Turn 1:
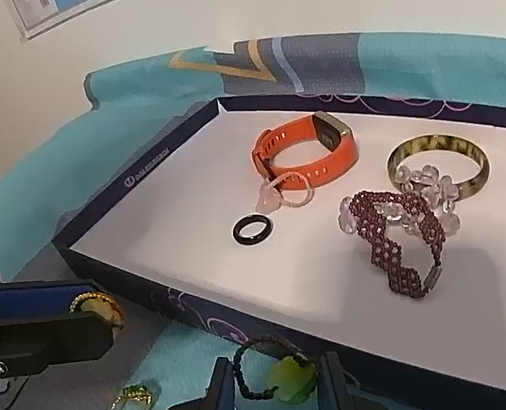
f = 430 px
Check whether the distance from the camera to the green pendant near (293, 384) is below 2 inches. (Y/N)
N

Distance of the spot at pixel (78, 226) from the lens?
Roughly 10.4 inches

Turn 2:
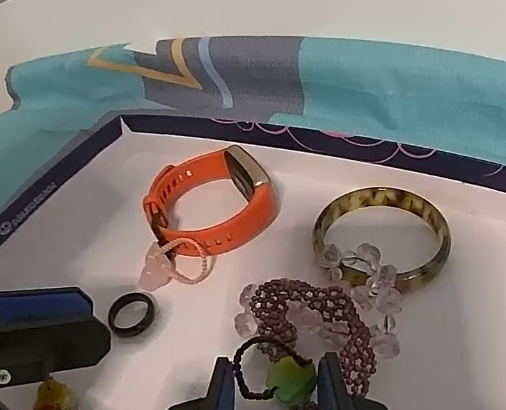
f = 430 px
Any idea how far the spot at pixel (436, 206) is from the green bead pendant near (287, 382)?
Roughly 4.8 inches

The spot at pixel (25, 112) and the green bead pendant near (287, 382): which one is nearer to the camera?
The green bead pendant near (287, 382)

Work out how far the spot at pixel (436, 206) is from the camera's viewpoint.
Roughly 7.6 inches

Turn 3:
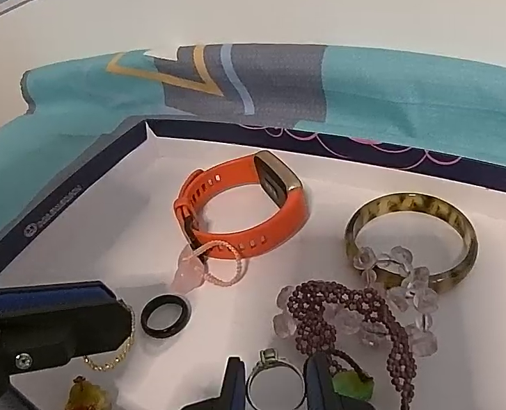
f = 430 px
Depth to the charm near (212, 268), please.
Roughly 7.9 inches

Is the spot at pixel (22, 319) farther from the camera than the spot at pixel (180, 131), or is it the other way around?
The spot at pixel (180, 131)

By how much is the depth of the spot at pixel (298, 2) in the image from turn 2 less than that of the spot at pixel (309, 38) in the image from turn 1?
3.8 inches

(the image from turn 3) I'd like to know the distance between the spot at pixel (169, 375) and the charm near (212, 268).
Roughly 2.3 inches

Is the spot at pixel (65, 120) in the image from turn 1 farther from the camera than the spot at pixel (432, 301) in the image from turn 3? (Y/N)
Y

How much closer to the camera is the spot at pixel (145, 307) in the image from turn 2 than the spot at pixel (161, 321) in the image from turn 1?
1.1 inches

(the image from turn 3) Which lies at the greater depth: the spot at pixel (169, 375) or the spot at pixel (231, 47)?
The spot at pixel (231, 47)

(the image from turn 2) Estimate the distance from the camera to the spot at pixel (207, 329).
Roughly 6.6 inches

